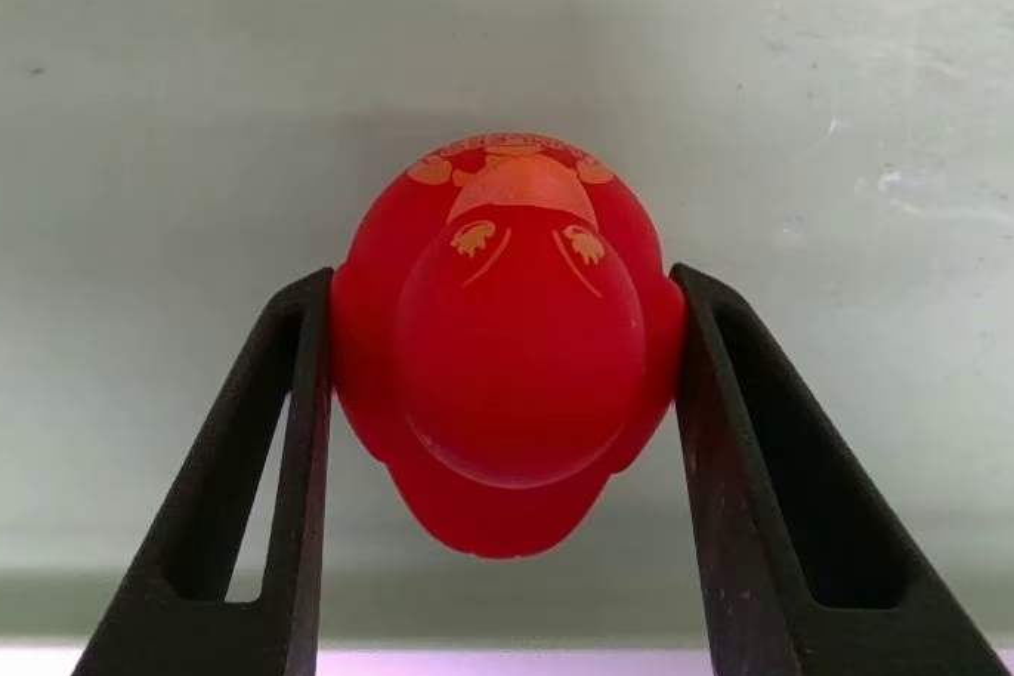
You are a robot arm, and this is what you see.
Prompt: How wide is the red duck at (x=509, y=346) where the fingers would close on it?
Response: 4.8cm.

